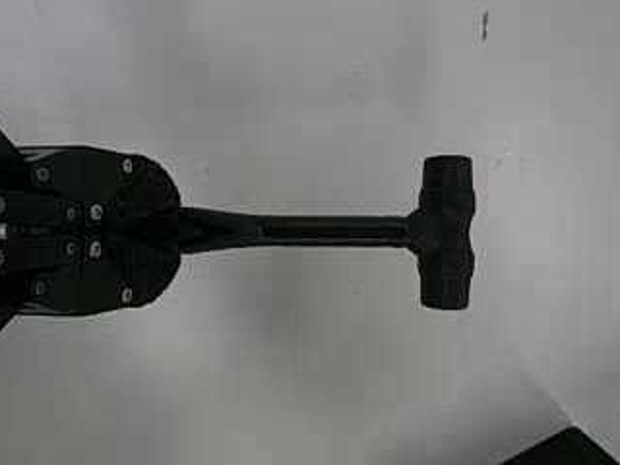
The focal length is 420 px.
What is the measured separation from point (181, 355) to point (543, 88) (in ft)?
1.06

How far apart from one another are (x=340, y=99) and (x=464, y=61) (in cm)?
8.9

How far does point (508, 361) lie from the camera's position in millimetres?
393

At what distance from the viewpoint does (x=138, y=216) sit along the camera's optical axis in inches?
6.19

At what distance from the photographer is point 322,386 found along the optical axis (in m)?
0.35

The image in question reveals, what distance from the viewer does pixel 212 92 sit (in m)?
0.24

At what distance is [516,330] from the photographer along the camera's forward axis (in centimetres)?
38.0

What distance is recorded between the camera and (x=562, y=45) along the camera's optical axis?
29.0 centimetres

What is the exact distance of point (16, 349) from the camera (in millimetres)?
271

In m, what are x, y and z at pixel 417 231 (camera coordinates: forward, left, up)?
(0.182, -0.047, 0.000)

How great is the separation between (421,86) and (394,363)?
223mm

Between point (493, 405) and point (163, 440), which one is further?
point (493, 405)

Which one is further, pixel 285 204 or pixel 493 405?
pixel 493 405

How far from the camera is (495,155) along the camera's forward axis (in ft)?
1.01

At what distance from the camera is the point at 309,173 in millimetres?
278

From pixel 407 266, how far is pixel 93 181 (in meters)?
0.24

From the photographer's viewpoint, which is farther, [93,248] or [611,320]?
[611,320]

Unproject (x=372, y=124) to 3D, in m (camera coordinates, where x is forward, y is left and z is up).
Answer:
(0.277, -0.042, 0.071)

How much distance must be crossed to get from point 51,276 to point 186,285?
6.22 inches

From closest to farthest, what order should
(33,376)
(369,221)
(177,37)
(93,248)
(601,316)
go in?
(93,248) → (369,221) → (177,37) → (33,376) → (601,316)

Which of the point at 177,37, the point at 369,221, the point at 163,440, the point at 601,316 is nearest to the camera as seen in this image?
the point at 369,221

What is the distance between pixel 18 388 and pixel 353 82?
0.986 feet

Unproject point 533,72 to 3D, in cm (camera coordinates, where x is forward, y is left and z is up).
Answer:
(29.2, -15.7, 11.3)
